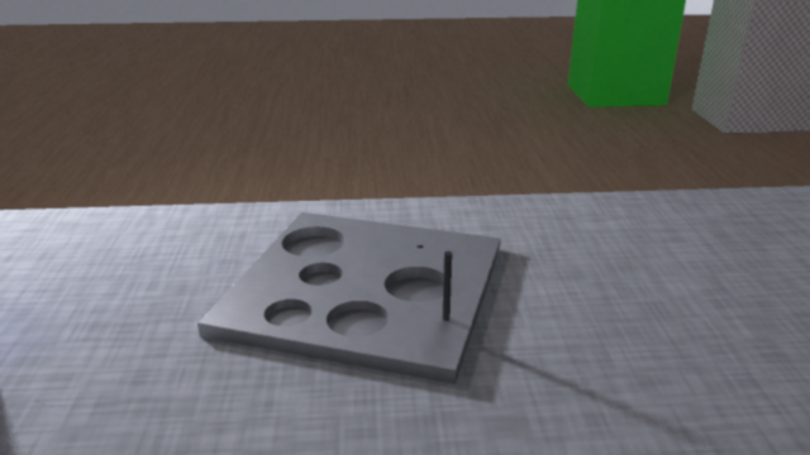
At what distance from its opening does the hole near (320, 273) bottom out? 8 mm
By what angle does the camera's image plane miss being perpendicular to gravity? 62°
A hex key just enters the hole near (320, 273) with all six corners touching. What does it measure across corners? 32 mm
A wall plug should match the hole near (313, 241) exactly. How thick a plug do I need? 49 mm
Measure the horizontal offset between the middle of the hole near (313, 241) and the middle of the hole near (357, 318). 112 mm
